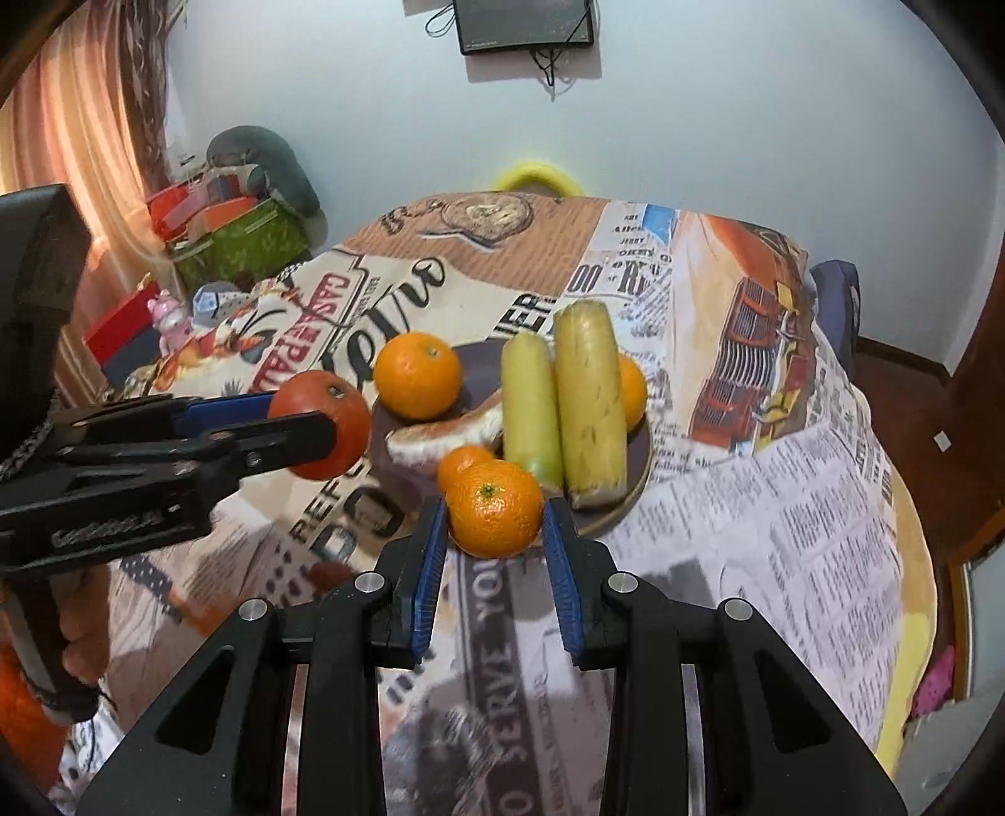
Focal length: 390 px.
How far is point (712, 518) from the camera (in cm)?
20.7
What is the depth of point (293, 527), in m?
0.23
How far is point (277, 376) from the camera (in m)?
0.34
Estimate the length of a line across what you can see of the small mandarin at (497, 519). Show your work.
Real size: about 3.2 cm
Edge pixels: (487, 459), (504, 559)
Size in pixels = sqrt((504 - 487)^2 + (559 - 459)^2) = 101 px
